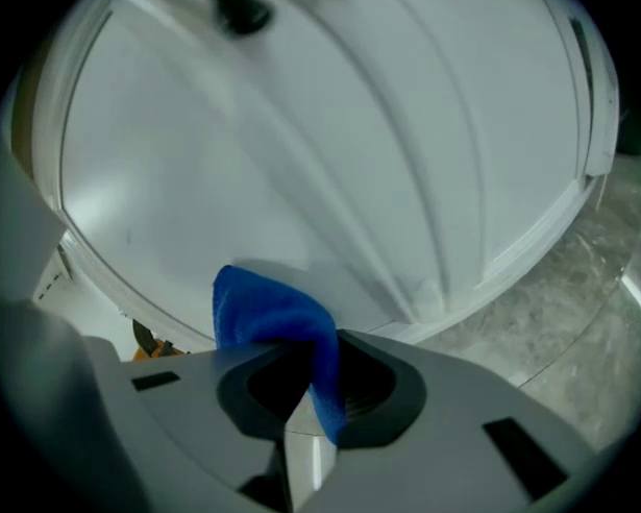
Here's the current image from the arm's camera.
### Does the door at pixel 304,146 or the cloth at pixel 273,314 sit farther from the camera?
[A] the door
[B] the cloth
B

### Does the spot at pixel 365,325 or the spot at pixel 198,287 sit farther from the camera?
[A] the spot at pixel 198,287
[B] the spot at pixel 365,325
B

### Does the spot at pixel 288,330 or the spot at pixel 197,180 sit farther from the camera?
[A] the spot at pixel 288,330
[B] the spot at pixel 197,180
A

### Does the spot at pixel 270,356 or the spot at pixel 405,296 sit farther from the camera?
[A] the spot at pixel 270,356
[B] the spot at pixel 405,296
B

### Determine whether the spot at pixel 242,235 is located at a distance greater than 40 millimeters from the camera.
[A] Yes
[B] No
A

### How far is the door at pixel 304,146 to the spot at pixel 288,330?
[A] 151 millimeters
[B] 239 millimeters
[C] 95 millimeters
C

